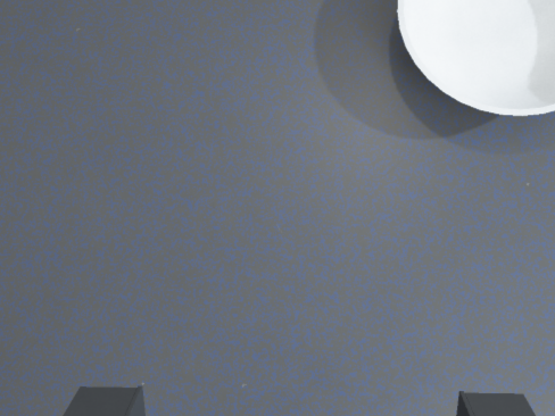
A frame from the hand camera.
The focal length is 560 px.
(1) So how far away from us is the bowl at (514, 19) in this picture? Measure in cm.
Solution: 29.5cm
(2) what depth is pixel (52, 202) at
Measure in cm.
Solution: 29.9cm
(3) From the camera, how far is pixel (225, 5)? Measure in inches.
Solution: 12.4in
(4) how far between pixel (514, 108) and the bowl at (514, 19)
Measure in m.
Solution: 0.060m
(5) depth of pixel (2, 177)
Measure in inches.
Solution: 12.0in
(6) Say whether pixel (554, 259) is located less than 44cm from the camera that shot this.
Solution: Yes
